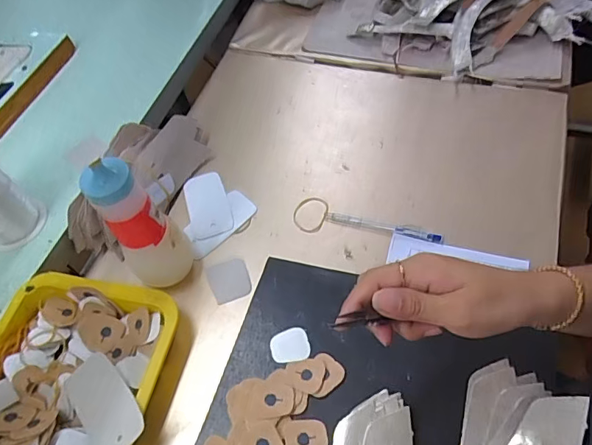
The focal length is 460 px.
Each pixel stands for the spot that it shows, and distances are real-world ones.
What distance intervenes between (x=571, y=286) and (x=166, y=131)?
1.604ft

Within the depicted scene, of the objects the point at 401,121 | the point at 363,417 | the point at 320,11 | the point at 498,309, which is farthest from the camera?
the point at 320,11

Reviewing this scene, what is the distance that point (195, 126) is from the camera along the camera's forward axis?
63.3 centimetres

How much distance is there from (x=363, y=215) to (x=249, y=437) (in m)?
0.282

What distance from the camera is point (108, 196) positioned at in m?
0.402

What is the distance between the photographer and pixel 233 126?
2.164 feet

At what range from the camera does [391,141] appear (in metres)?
0.621

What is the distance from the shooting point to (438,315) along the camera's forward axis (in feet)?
0.974

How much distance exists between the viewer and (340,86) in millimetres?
696

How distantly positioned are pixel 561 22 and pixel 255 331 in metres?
0.625

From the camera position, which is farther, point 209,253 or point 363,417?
point 209,253

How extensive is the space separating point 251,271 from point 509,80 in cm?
46.3

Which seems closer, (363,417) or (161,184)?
(363,417)

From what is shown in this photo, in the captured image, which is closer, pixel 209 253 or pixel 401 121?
pixel 209 253

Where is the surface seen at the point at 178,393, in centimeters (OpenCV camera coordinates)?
(-12.2, 17.8, 47.5)

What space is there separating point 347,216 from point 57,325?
35.6 cm

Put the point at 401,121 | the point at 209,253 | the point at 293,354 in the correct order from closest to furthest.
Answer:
1. the point at 293,354
2. the point at 209,253
3. the point at 401,121

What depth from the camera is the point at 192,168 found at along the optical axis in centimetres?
62.3

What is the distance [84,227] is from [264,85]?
1.087ft

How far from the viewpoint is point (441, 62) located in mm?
692

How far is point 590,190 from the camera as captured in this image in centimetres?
134.5

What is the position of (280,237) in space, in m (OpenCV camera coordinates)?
(-0.020, 0.019, 0.564)

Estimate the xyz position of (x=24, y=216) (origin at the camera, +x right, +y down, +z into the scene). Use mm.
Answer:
(-338, -8, 569)
